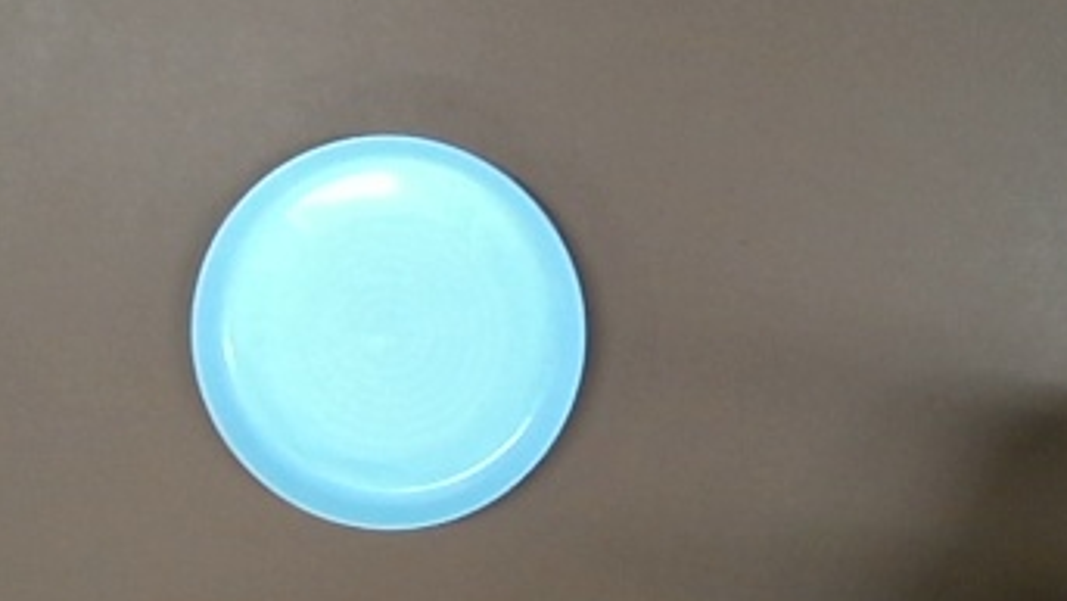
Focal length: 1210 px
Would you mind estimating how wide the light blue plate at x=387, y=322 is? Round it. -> 18 cm.
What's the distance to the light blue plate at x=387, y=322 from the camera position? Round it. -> 58 cm.
